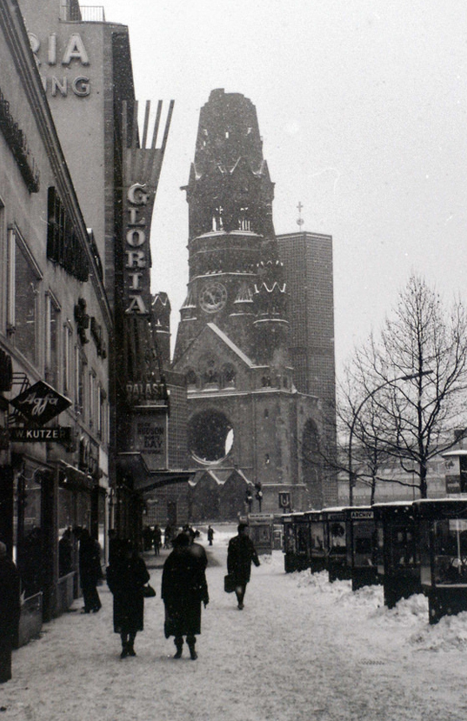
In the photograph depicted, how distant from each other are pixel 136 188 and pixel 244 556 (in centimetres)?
2308

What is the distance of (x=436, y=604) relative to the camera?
13.1 meters

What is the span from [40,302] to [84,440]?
728cm

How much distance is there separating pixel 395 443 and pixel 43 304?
83.7ft

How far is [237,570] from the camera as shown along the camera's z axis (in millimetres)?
18647

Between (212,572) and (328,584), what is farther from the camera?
(212,572)

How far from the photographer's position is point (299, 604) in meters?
19.5

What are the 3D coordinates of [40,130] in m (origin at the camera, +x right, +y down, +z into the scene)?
(-3.00, -3.57, 16.35)

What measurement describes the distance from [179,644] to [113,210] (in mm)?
27776

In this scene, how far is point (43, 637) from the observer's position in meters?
14.4

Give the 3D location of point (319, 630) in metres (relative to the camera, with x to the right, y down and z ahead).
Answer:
(1.21, 3.80, 14.70)

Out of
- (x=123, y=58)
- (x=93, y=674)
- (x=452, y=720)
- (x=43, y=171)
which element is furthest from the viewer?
(x=123, y=58)

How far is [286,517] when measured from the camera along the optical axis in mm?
35696

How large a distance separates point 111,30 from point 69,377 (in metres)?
22.6

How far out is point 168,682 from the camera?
10.2 m

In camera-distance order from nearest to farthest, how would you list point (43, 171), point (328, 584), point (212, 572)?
point (43, 171) → point (328, 584) → point (212, 572)

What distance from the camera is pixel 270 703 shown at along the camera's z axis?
884 centimetres

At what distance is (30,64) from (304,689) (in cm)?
937

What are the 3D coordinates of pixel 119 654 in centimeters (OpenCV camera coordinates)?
(-136, 351, 1245)

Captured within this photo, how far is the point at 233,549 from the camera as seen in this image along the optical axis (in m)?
18.7

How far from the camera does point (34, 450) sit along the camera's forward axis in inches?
603

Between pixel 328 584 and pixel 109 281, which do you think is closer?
pixel 328 584

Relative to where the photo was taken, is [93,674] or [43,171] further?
[43,171]
